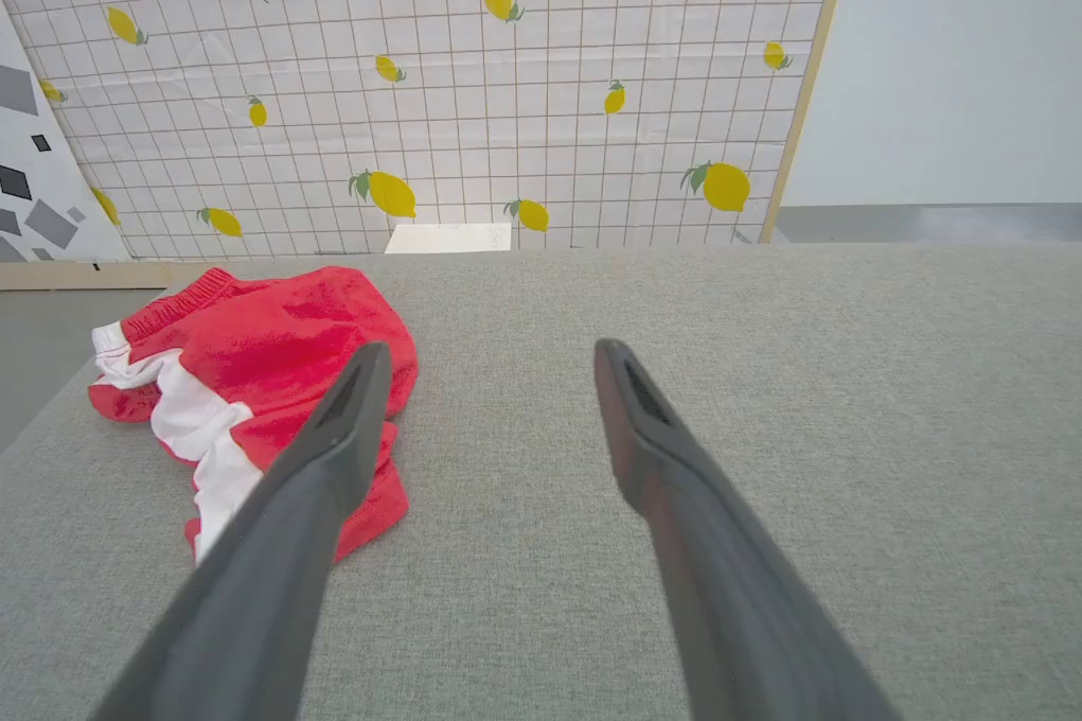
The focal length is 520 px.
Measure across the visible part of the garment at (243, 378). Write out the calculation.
Real size ≈ 14.7 cm
Endpoints: (158, 437), (375, 289)
Size in pixels = √((375 − 158)² + (437 − 289)²) = 263 px
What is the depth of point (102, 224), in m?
1.044
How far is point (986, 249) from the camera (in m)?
0.418
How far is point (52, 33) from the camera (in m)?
0.821
